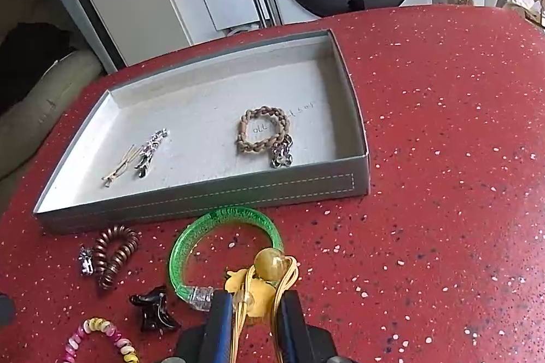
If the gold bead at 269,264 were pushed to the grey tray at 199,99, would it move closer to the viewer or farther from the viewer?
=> farther
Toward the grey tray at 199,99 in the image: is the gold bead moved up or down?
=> up
